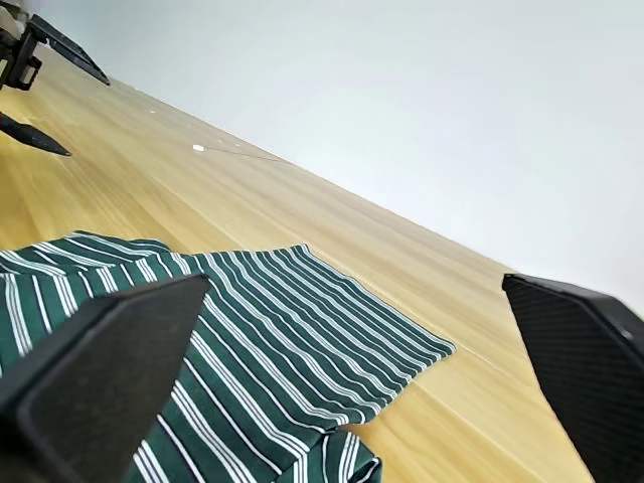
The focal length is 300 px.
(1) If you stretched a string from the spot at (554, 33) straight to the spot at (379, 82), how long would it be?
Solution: about 35.0 centimetres
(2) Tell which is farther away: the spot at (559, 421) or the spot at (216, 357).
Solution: the spot at (216, 357)
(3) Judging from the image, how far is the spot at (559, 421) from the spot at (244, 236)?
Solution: about 41.3 centimetres
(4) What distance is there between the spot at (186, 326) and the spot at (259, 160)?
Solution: about 83.1 centimetres
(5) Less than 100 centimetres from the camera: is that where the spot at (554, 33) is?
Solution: yes
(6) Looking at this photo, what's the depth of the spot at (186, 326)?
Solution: about 8.1 centimetres
